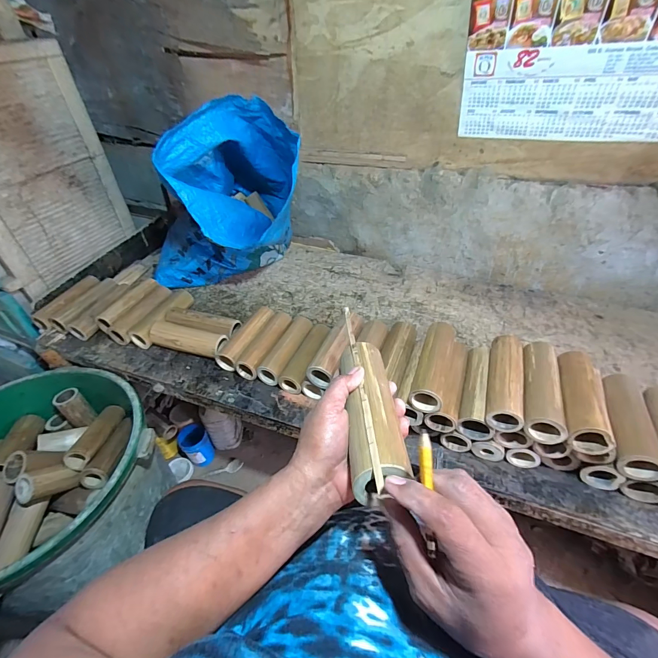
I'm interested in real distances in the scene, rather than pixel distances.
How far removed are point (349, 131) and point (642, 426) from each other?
0.971m

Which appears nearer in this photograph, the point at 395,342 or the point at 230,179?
the point at 395,342

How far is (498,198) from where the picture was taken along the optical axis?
928 mm

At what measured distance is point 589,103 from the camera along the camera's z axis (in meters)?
0.742

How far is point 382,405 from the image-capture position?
1.087 ft

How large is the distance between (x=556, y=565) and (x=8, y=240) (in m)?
1.620

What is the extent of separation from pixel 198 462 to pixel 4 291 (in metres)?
0.718

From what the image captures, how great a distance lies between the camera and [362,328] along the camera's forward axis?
2.367 ft

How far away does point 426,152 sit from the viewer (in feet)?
3.217

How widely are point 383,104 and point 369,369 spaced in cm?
86.2

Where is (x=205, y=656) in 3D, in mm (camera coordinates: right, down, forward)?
(-79, 209, 222)

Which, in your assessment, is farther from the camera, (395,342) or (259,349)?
(259,349)

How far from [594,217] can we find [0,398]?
1472 millimetres

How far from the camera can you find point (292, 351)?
75.8 cm

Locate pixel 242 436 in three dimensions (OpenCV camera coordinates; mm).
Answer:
(-309, 384, 1242)

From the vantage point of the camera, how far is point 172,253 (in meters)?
1.004

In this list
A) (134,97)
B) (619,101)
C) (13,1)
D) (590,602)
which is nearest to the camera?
(590,602)

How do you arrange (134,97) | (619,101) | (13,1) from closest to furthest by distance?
1. (619,101)
2. (13,1)
3. (134,97)

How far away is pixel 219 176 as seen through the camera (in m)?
0.893

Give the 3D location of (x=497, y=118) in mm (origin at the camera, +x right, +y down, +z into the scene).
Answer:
(407, -508, 837)

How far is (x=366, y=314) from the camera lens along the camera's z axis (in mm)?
918

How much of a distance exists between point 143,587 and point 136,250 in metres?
1.080
